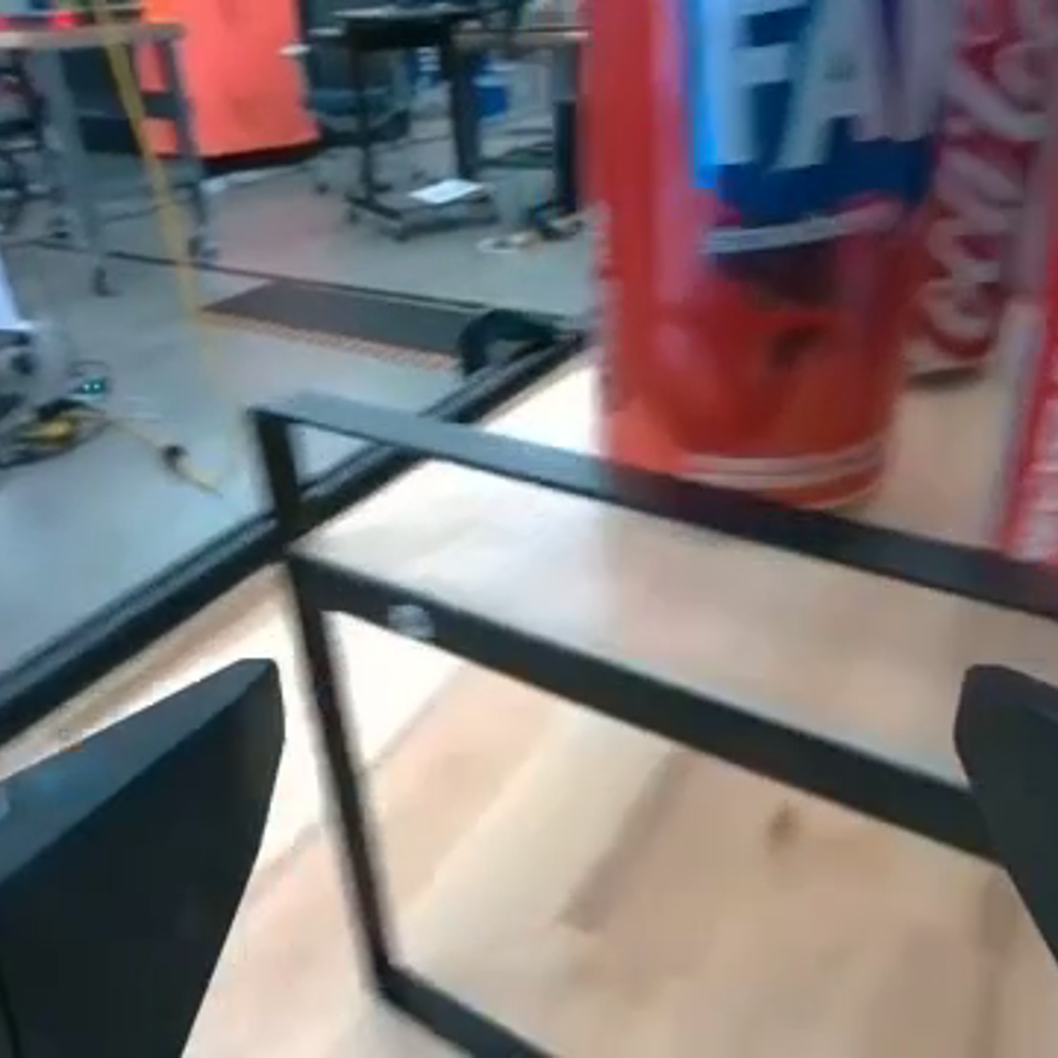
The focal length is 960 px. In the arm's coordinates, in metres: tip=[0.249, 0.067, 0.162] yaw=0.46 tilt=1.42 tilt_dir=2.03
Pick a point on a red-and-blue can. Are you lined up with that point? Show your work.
Red-and-blue can: at (750, 236)
Going straight down, the gripper lands: below the picture
Error right in the picture ≈ 0.026 m
Error up in the picture ≈ 0.075 m
Picture right, in the arm's axes = (cos(yaw), sin(yaw)) = (cos(0.46), sin(0.46)) = (0.896, 0.444)
Picture up, in the arm's axes = (-sin(yaw), cos(yaw)) = (-0.444, 0.896)
Move = error right × picture right + error up × picture up = 0.026 × (0.896, 0.444) + 0.075 × (-0.444, 0.896) = (-0.010, 0.079) m
Target = tip + move = (0.249, 0.067) + (-0.010, 0.079) = (0.239, 0.146) m
Distance to move = √((-0.010)² + 0.079²) = 0.080 m
Lined up (within 0.02 m)? 0.080 ≥ 0.02, so no
